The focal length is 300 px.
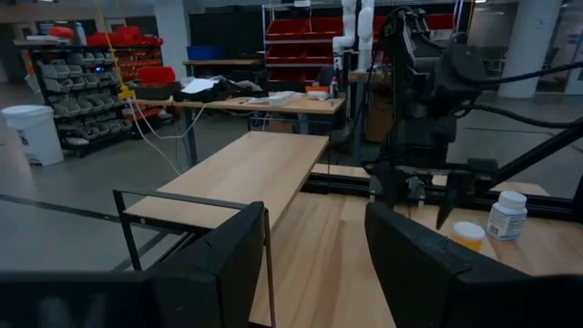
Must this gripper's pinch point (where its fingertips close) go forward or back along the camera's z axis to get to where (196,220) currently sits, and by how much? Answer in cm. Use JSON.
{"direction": "forward", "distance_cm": 24.4}

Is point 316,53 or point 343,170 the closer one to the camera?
point 343,170

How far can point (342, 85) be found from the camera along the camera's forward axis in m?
2.607

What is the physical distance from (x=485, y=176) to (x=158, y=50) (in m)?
5.408

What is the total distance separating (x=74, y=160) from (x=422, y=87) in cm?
424.9

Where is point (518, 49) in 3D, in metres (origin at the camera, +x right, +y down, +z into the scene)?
(3.451, -1.791, 4.465)

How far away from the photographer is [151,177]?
10.041ft

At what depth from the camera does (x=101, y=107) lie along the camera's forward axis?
13.119ft

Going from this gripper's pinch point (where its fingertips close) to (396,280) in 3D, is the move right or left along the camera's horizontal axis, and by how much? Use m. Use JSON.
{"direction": "right", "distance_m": 0.019}

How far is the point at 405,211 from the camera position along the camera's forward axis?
2.123 ft

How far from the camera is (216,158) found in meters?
0.550

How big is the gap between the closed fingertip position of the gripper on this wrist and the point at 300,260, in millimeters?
419

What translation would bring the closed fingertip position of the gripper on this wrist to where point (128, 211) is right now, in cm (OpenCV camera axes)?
(-21.9, 3.8, 26.2)

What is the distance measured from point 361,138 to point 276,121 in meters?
0.847

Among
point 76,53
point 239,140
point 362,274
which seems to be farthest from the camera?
point 76,53

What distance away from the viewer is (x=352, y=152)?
10.059ft

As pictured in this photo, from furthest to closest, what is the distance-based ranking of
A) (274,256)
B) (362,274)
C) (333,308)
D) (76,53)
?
1. (76,53)
2. (274,256)
3. (362,274)
4. (333,308)

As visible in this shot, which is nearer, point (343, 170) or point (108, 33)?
point (343, 170)

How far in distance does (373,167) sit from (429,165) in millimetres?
82

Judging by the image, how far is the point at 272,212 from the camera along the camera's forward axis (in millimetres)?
368

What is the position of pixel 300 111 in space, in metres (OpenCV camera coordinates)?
(0.050, -0.414, 2.225)

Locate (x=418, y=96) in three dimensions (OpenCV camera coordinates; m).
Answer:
(0.182, -0.102, 0.426)

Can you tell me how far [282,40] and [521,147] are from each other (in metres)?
3.462

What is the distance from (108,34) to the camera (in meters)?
4.001

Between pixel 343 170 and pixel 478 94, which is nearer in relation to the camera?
pixel 478 94

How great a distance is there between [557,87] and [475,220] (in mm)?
6068

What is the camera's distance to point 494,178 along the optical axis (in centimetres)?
37.7
